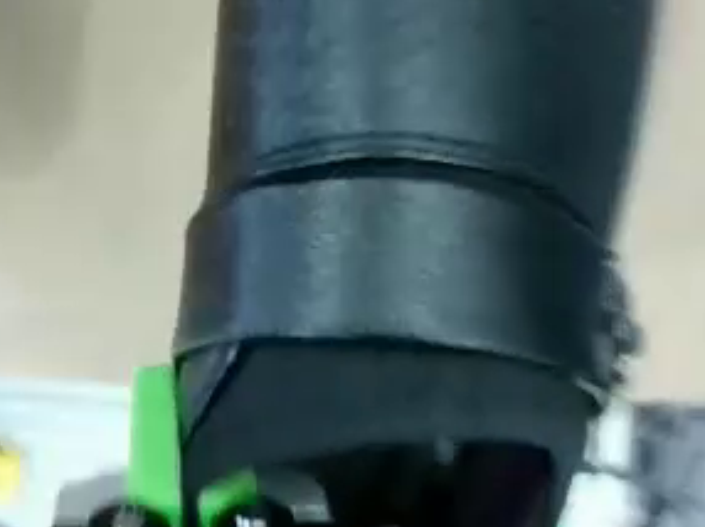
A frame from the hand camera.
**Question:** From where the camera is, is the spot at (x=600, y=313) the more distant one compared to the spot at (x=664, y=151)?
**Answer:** No.

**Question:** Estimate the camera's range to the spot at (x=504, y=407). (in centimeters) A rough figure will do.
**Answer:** Approximately 11 cm.

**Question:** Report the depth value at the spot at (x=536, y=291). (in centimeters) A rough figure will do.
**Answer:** Approximately 11 cm.

